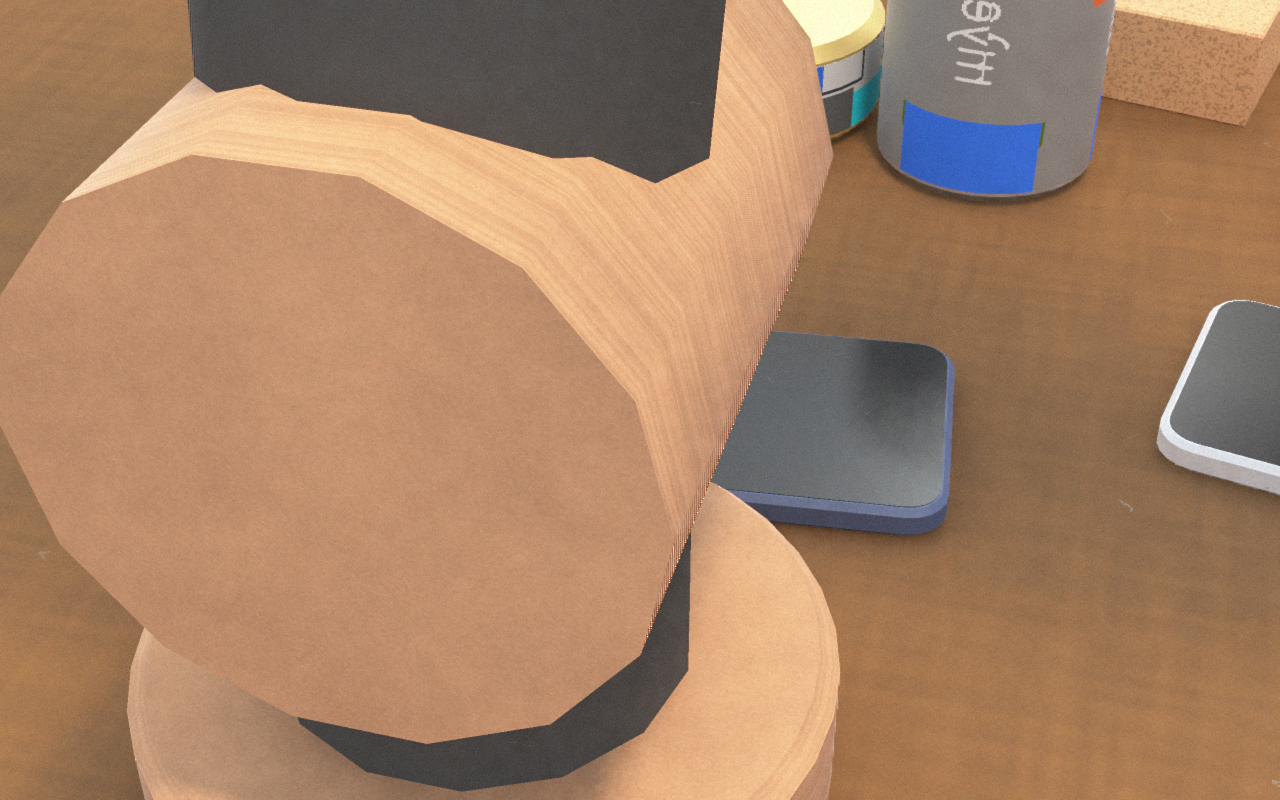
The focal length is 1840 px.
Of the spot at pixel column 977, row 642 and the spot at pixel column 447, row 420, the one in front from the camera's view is the spot at pixel column 447, row 420.
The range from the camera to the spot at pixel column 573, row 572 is 26 cm.
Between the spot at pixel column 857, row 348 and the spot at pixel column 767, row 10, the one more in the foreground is the spot at pixel column 767, row 10.
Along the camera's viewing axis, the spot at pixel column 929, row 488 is 43 cm out.
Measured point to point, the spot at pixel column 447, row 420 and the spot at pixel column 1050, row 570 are 21 cm apart.
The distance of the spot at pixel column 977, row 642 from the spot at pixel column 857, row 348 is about 10 cm.
